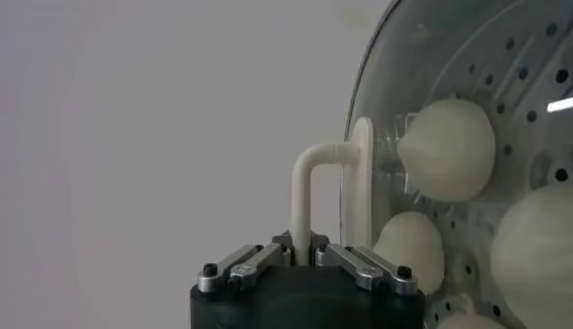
How far is the spot at pixel column 9, row 233 from me, looking through this camera?
=> 50.9 cm.
Find the depth of the spot at pixel column 249, row 117.
=> 52.3 cm.
Is distance camera to the spot at pixel column 25, row 35 smaller than 100 cm? Write 1 for yes and 0 for no.
=> 1
Depth of the spot at pixel column 124, row 248 from the viewer?
=> 52.1 cm.
